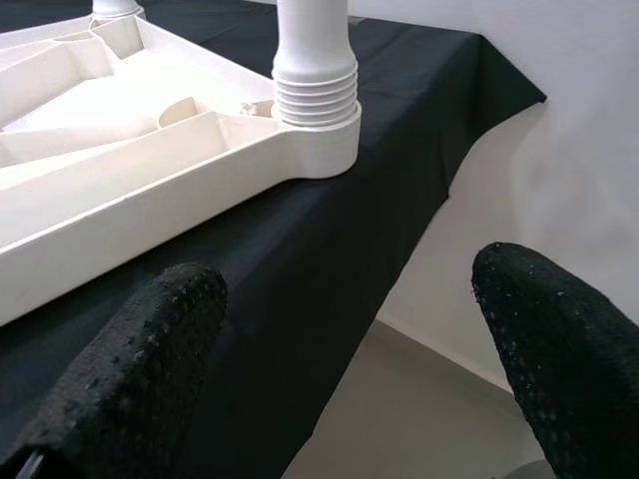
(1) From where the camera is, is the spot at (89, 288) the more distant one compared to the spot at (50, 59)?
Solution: no
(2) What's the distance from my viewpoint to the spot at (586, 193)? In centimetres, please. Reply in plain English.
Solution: Seen from the camera, the spot at (586, 193) lies at a depth of 48.8 centimetres.
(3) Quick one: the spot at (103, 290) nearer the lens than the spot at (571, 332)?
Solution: no
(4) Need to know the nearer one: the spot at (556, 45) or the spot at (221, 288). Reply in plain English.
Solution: Looking at the spot at (556, 45) and the spot at (221, 288), the camera sits closer to the spot at (221, 288).
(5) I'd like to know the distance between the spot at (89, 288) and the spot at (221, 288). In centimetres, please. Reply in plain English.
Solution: The direct distance between the spot at (89, 288) and the spot at (221, 288) works out to 13.6 centimetres.
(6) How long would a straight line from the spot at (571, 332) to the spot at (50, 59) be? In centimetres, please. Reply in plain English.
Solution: The estimated distance from the spot at (50, 59) to the spot at (571, 332) is 44.9 centimetres.
